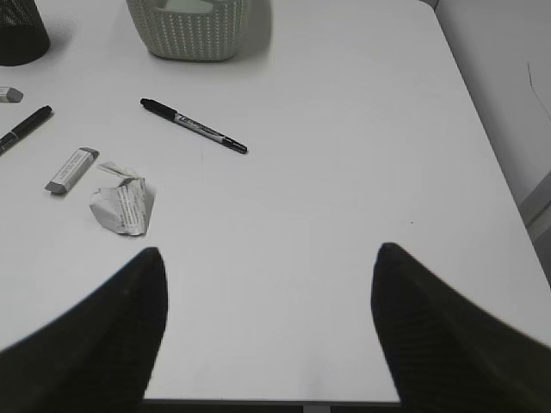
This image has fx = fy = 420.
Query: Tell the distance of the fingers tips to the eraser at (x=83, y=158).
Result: approx. 35.9 centimeters
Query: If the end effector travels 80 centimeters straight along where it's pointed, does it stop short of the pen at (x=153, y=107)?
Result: no
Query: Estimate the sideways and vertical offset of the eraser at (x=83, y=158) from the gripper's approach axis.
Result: 18.2 centimeters to the left, 7.2 centimeters down
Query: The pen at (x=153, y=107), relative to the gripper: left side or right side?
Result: left
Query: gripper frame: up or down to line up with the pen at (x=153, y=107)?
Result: down
